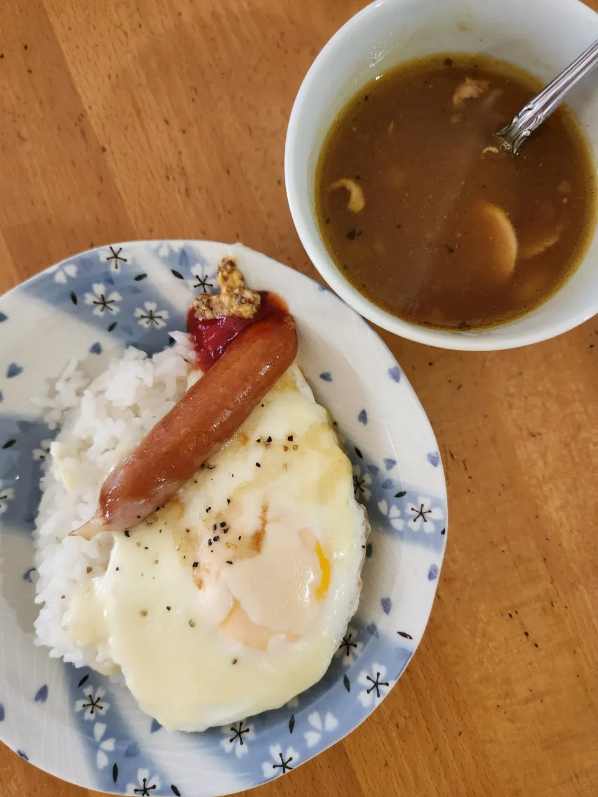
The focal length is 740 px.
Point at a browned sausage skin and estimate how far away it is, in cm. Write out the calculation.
Pixel: (195, 426)
Edges: (88, 538), (293, 319)
Size in the image = √((293 - 88)² + (538 - 319)²) = 300 px
True size ≈ 11.1 cm
Distance = focal length × true size / size in the image = 740 × 11.1 / 300 = 27.4 cm
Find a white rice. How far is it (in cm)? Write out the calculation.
Pixel: (87, 466)
Edges: (37, 643), (132, 349)
Size in the image = √((132 - 37)² + (643 - 349)²) = 309 px
True size ≈ 12.7 cm
Distance = focal length × true size / size in the image = 740 × 12.7 / 309 = 30.4 cm
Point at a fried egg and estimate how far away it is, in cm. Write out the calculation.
Pixel: (236, 572)
Edges: (147, 712), (332, 426)
Size in the image = √((332 - 147)² + (712 - 426)²) = 341 px
True size ≈ 12.8 cm
Distance = focal length × true size / size in the image = 740 × 12.8 / 341 = 27.8 cm
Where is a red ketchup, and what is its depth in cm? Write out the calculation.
Pixel: (227, 329)
Edges: (194, 347), (281, 299)
Size in the image = √((281 - 194)² + (347 - 299)²) = 99 px
True size ≈ 4.0 cm
Distance = focal length × true size / size in the image = 740 × 4.0 / 99 = 29.9 cm
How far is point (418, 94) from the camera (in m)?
0.24
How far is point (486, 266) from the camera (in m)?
0.25
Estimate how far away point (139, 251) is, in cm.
27.6
